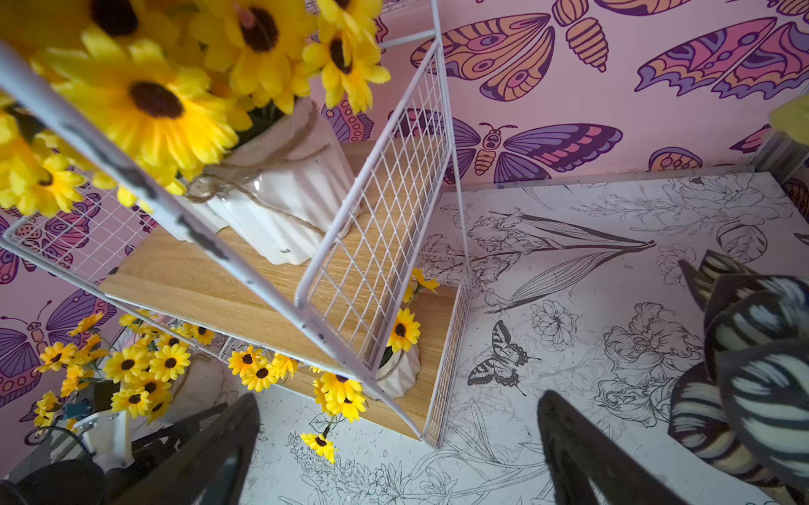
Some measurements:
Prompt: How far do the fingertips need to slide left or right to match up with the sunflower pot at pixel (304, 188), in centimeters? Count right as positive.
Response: -5.6

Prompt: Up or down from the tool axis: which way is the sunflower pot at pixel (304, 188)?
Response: up

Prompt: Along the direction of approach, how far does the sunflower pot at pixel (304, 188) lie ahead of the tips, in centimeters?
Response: 10.2

